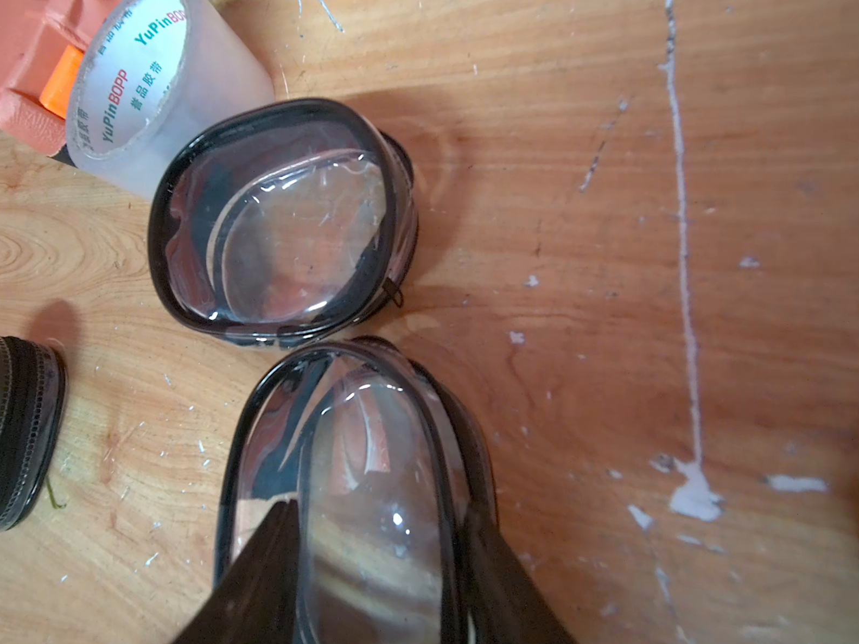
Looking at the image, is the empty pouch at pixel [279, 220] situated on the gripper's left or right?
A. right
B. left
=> B
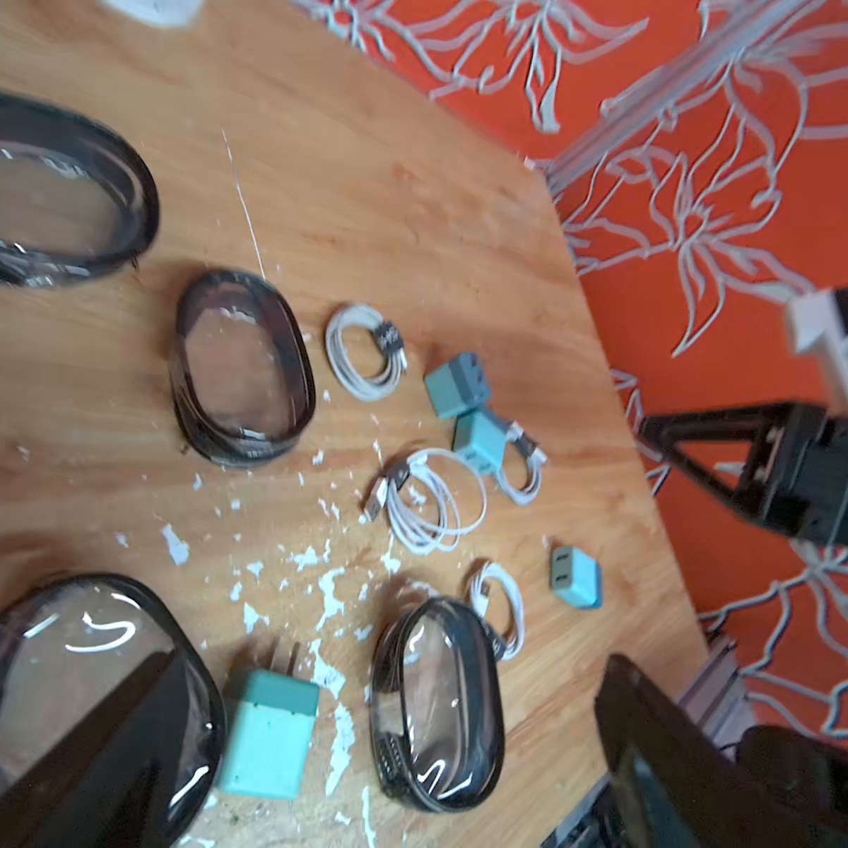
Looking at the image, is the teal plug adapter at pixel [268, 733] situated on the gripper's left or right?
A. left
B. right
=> A
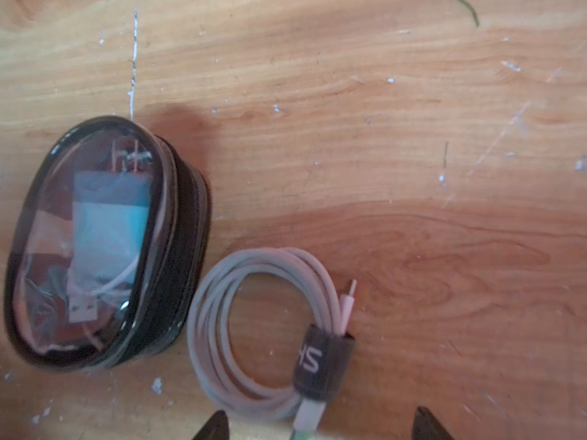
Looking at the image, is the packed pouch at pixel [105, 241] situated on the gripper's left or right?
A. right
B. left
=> B
